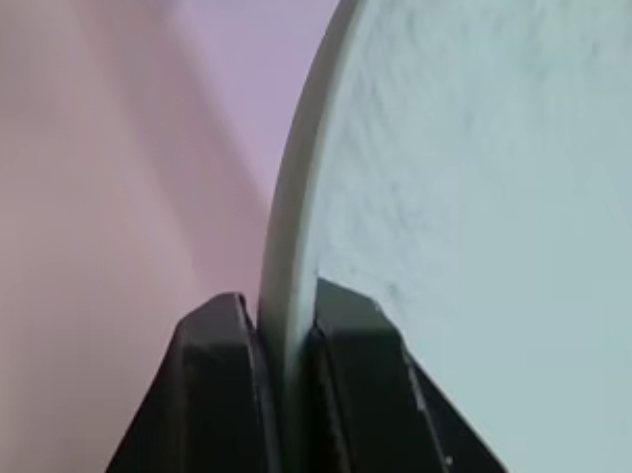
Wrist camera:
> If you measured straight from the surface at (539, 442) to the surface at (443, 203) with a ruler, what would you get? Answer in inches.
Approx. 1.8 inches.
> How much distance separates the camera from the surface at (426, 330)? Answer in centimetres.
Approx. 12.9 centimetres.
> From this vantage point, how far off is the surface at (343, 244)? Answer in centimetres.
Approx. 11.7 centimetres.
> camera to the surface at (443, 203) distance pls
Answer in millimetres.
Approx. 134 millimetres.
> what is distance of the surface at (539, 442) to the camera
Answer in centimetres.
Approx. 14.4 centimetres.
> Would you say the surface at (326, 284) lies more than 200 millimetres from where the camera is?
No.
